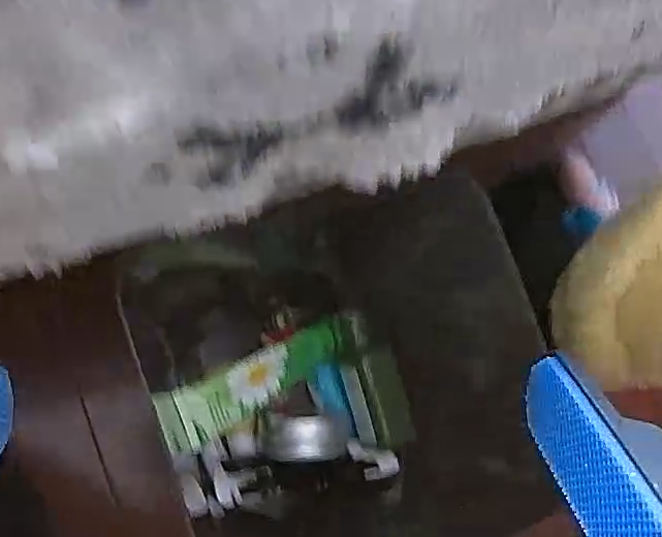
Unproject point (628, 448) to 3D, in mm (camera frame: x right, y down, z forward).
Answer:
(44, 28, 85)

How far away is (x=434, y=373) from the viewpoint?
412 millimetres

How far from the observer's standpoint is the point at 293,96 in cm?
17.0

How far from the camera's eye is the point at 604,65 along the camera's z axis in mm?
244

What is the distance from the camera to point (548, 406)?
10.8cm

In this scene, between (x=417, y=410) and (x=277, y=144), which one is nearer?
(x=277, y=144)

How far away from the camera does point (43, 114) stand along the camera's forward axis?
5.09 inches

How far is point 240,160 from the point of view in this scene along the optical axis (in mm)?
196

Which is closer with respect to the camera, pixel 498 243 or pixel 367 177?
pixel 367 177

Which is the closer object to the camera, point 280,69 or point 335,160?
point 280,69

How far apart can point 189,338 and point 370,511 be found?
6.95 inches

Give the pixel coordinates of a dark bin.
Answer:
[436, 302]

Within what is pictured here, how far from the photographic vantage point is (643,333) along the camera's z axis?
376 millimetres

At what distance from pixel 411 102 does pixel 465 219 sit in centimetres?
14.9

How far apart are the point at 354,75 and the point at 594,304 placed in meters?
0.292

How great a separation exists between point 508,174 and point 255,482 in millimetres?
314

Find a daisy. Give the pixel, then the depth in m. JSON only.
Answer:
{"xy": [262, 379], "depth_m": 0.442}

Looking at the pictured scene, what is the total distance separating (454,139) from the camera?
0.803 ft

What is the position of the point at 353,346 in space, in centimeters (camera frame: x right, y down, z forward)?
(1.7, 5.7, 46.0)
